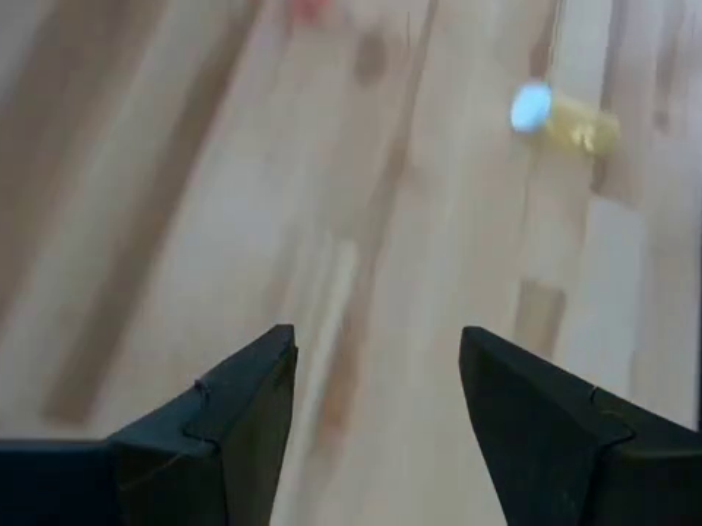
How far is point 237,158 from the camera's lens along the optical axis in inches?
8.96

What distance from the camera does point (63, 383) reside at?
0.608 feet

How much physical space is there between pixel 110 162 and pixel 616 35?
33.9 cm

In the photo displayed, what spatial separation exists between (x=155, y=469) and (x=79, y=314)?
0.18 meters

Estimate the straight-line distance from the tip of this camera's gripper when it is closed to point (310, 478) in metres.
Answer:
0.13

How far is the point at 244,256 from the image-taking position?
8.62 inches

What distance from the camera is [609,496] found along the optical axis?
59 millimetres

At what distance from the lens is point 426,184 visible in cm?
25.8

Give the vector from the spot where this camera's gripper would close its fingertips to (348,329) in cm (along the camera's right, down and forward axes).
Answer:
(-1.0, 1.2, 11.8)

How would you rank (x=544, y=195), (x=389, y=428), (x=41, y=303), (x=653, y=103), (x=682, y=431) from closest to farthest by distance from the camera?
(x=682, y=431) < (x=41, y=303) < (x=389, y=428) < (x=544, y=195) < (x=653, y=103)

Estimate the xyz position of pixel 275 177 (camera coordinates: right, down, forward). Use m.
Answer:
(-0.037, -0.042, 0.232)

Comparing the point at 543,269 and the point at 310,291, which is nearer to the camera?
the point at 310,291

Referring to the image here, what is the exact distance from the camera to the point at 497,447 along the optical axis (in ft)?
0.29

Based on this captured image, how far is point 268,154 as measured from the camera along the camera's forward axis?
0.23m

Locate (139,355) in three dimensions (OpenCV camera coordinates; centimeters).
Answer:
(-8.9, 3.9, 19.6)

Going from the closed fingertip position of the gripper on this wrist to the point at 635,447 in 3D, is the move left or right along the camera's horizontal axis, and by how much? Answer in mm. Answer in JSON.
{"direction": "right", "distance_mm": 26}

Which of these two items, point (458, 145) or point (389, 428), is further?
point (458, 145)

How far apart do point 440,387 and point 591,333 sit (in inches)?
4.03

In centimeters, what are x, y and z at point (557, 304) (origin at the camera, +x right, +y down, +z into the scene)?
(11.7, 2.4, 26.9)

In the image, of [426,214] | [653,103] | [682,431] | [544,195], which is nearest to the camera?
[682,431]

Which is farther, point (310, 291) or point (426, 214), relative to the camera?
point (426, 214)

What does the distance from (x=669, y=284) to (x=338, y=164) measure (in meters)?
0.22

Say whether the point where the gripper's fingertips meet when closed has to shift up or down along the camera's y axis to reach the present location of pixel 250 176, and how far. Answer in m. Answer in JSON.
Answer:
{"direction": "up", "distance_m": 0.062}

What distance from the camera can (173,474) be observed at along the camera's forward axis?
0.04 m

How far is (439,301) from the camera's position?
0.807 feet

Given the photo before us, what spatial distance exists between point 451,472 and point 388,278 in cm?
9.9

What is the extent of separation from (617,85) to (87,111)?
12.77 inches
